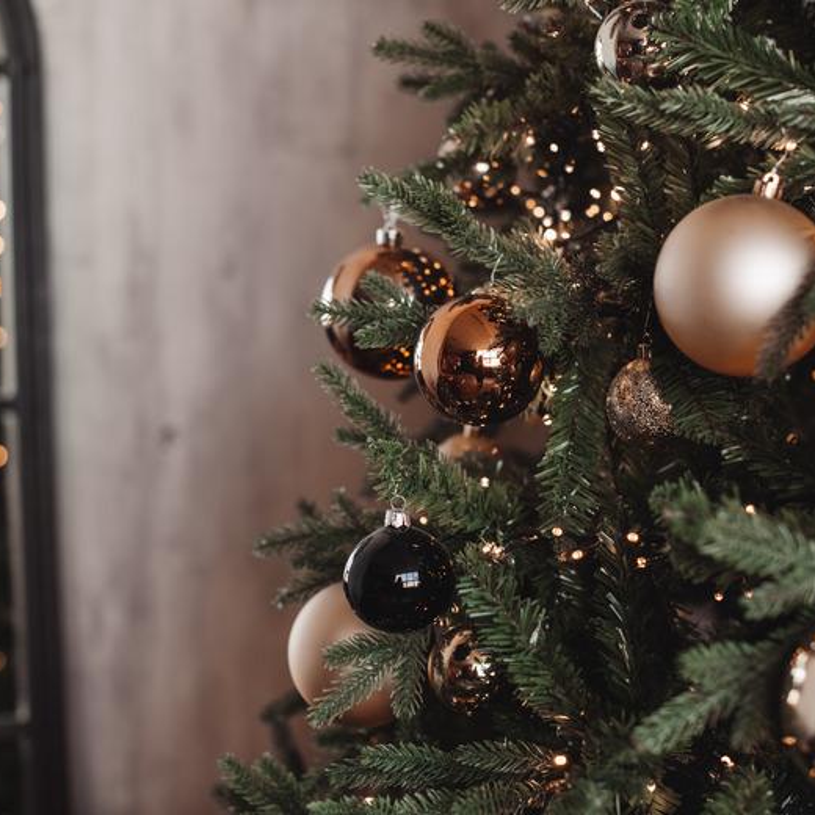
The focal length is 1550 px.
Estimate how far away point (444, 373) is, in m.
0.80
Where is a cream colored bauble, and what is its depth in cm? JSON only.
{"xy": [735, 279], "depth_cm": 68.7}
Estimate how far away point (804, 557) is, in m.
0.64
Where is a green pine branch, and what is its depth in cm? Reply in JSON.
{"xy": [491, 253], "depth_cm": 78.1}
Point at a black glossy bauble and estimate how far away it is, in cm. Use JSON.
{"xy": [398, 579], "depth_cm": 79.2}
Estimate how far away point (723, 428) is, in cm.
76.1
